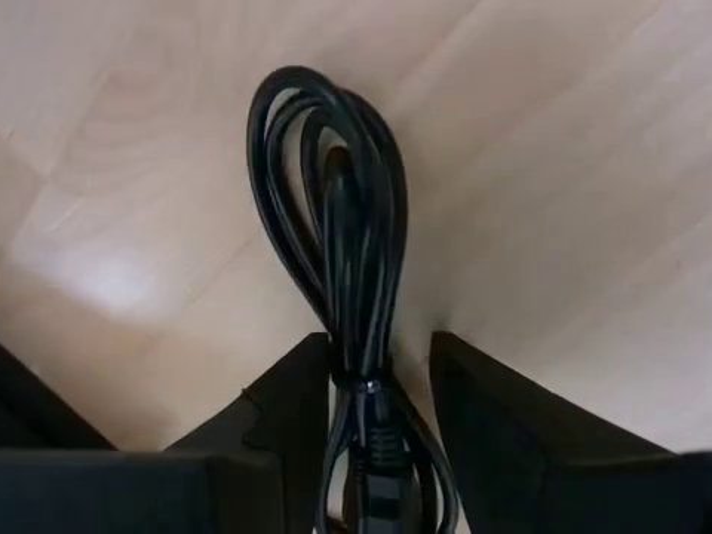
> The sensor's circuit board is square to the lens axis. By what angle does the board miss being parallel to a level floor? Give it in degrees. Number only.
25
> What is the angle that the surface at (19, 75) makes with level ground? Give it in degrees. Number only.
0
